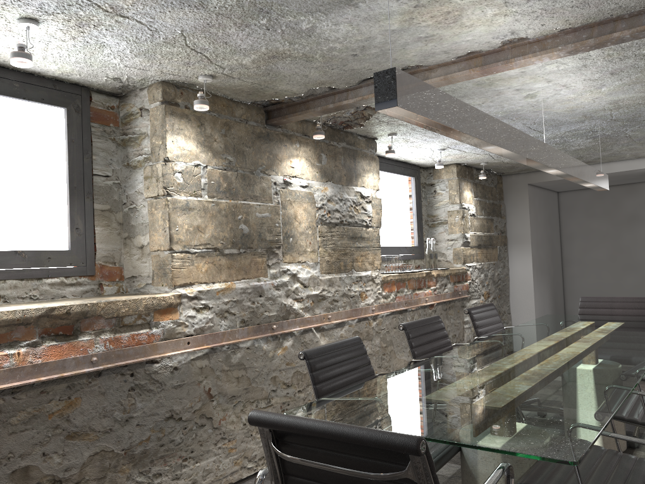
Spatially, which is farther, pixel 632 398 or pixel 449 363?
pixel 632 398

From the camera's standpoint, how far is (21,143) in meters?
2.63

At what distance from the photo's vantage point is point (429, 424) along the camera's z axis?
1.64 m

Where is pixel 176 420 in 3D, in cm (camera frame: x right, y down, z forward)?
(-72, 88, 277)

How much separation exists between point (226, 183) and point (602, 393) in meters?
2.10

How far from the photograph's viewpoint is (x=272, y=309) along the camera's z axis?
3361 mm

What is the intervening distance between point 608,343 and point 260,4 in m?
2.36

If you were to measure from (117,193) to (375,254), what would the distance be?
2.07 meters

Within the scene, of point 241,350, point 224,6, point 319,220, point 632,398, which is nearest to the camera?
point 224,6

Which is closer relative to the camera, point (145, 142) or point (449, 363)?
point (449, 363)

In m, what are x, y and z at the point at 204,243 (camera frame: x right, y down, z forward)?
(-0.63, 0.01, 2.97)

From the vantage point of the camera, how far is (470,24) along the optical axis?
232 cm

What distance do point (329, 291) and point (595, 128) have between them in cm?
251

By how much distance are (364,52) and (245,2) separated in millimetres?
714

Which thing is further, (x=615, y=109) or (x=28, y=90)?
(x=615, y=109)

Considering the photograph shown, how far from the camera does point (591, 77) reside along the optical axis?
3.10m

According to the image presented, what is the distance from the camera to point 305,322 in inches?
140

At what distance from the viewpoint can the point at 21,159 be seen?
2.63m

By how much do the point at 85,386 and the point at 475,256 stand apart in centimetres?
450

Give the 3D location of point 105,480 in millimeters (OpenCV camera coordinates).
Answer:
(-945, 1041, 2447)

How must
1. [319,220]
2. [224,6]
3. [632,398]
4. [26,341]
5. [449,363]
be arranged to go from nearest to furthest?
[224,6]
[26,341]
[449,363]
[632,398]
[319,220]

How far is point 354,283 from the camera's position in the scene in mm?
4099

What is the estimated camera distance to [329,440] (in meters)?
1.26
